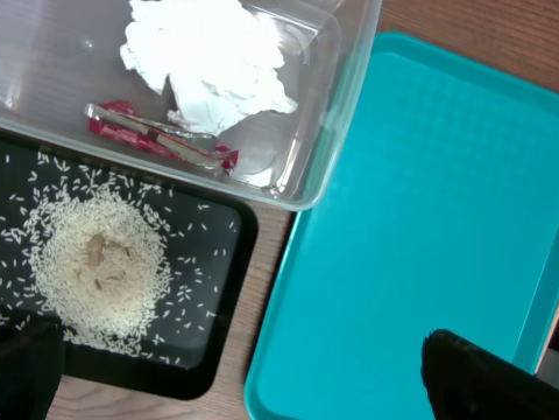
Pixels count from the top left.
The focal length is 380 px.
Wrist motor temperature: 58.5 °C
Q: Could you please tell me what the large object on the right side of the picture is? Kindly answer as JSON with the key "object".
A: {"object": "teal tray"}
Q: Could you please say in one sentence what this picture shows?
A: The picture shows a clear container with crumpled tissue and a wrapper, a black tray of scattered white grains, and an empty teal tray on a wood-grain surface.
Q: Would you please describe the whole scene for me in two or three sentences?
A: Several trays and containers sit on a brown wood-grain surface, with dark gripper fingers visible at the lower edges. A clear plastic container holds crumpled white tissue and a red-and-silver wrapper, while a black tray holds a pile of white rice-like grains with a few brownish bits on it. An empty teal tray lies on the right.
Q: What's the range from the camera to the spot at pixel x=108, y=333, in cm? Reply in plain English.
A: About 34.8 centimeters from the camera.
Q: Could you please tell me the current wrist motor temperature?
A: The wrist motor temperature is 58.5 °C.
